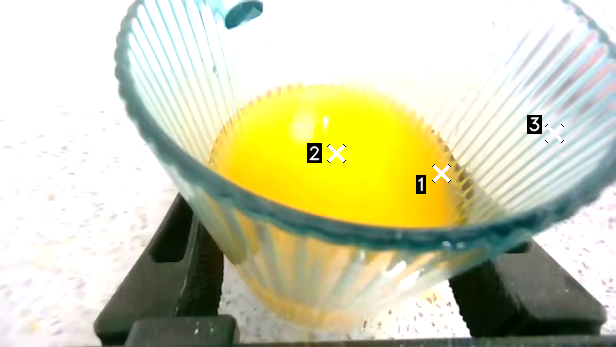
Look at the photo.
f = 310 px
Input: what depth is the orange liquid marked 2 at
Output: Approximately 0.116 meters.
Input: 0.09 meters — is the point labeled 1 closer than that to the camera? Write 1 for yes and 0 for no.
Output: 0
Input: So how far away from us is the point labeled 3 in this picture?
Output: The depth is 0.077 meters.
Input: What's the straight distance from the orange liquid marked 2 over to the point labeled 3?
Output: I'd say 0.064 meters.
